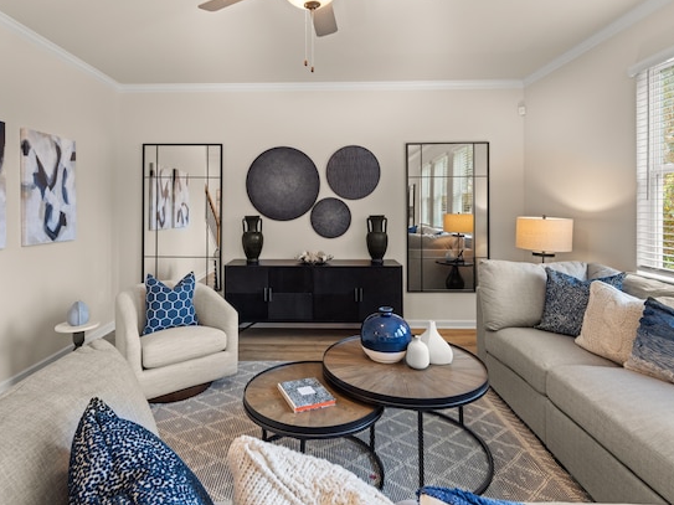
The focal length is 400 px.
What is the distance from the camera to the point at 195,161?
14.5ft

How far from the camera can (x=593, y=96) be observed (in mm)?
3475

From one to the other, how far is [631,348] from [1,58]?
14.4ft

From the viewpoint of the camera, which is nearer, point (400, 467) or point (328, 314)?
point (400, 467)

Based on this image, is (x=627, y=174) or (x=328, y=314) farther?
(x=328, y=314)

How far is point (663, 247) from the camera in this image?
2.89m

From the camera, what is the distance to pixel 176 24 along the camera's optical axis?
2.93m

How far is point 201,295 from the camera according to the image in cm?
319

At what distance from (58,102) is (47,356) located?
2191 mm

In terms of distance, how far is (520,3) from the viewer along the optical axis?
2.82 m

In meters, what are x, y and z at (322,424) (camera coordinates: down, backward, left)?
(0.69, -1.62, 0.06)

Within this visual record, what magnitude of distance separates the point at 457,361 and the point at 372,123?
304 cm

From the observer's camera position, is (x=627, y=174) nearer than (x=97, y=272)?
Yes

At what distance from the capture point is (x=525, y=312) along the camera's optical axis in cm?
290

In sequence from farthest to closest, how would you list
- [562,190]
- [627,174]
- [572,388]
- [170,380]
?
[562,190] → [627,174] → [170,380] → [572,388]

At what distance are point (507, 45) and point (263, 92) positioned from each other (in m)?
2.42

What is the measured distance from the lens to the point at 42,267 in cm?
319

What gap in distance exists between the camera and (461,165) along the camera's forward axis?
4.50 meters

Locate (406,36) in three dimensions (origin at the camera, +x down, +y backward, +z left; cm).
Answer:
(-174, -328, -55)

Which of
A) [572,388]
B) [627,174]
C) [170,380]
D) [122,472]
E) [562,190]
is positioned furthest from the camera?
[562,190]

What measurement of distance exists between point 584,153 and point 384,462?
10.2ft

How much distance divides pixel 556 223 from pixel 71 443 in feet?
11.6

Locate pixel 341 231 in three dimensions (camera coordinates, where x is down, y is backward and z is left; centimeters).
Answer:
(-24, -450, -5)
